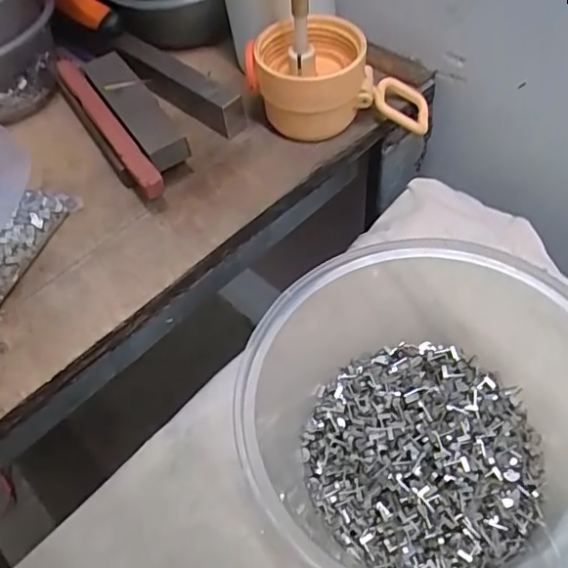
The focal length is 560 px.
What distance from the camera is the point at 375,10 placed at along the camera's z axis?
0.40 m

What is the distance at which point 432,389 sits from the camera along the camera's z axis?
0.25 meters

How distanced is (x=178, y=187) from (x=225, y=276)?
0.06m

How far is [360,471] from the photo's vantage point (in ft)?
0.80

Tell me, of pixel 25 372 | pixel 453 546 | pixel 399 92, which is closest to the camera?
pixel 453 546

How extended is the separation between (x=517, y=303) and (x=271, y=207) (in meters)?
0.15

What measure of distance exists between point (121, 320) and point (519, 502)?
20.1 centimetres

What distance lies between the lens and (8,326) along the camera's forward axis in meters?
0.29

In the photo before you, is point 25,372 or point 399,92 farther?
point 399,92

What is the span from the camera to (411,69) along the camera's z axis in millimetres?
372

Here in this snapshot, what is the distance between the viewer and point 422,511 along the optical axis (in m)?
0.23

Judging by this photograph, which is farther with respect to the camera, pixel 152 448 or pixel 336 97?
pixel 336 97

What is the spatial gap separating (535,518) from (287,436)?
0.355 feet

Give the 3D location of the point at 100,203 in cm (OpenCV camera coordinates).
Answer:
(-11.0, -4.8, 33.6)

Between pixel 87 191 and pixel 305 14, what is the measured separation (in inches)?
6.48

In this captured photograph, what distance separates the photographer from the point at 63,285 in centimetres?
30.2

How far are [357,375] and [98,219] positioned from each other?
0.18m

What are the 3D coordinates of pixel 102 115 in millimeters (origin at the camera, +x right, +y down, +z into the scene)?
(-109, -100, 334)

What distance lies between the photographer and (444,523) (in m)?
0.23

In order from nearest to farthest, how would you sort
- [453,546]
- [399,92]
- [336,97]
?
[453,546] < [336,97] < [399,92]

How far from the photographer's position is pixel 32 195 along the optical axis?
31.6 cm

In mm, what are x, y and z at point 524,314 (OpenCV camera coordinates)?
(99, 13, 231)

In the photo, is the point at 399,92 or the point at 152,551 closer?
the point at 152,551
